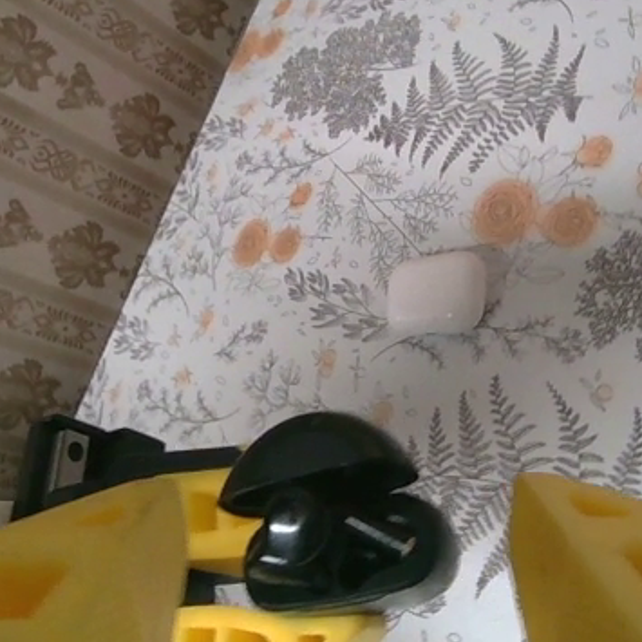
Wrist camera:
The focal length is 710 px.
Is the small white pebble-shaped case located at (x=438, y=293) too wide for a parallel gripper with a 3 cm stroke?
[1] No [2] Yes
[2] Yes

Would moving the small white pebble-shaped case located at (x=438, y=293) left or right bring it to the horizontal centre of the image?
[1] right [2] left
[2] left

